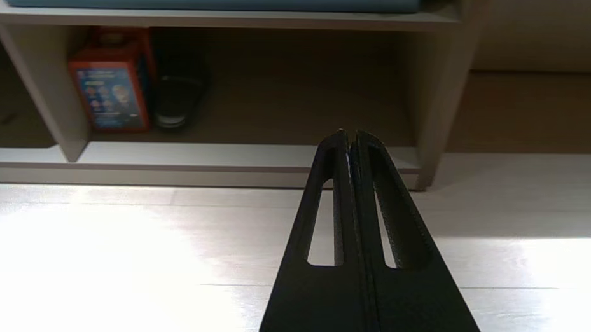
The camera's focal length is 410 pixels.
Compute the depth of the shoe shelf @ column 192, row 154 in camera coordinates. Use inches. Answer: 38 inches
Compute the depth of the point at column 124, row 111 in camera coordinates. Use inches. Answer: 38 inches
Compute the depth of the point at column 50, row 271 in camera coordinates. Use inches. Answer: 33 inches
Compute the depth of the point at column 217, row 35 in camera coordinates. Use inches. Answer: 52 inches
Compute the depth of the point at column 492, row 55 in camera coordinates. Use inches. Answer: 50 inches
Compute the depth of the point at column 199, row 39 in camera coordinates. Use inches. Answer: 50 inches
